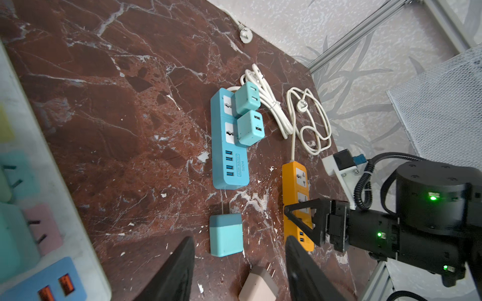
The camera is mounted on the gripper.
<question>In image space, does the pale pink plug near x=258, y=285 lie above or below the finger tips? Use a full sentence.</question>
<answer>The pale pink plug near x=258, y=285 appears below the finger tips in the photo.</answer>
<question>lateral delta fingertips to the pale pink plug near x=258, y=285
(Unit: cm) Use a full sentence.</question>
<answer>The TCP must translate sideways to align with the pale pink plug near x=258, y=285, by 2.4 cm to the right.</answer>
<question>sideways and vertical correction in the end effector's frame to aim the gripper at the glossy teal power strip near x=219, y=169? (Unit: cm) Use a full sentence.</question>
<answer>The in-plane displacement from the gripper axis to the glossy teal power strip near x=219, y=169 amounts to 3.1 cm to the left and 5.1 cm down.</answer>
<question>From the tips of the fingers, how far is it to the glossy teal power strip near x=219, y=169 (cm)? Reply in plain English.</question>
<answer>Straight-line range from the fingertips to the glossy teal power strip near x=219, y=169: 16.2 cm.</answer>
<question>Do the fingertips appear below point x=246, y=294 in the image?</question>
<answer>No.</answer>
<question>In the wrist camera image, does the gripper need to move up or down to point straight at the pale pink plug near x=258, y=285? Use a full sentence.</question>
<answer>In this camera frame, the fingers aim at the pale pink plug near x=258, y=285 once they move down.</answer>
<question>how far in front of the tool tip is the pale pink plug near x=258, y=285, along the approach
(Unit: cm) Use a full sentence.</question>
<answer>The remaining forward travel before the fingers are even with the pale pink plug near x=258, y=285 is 6.2 cm.</answer>
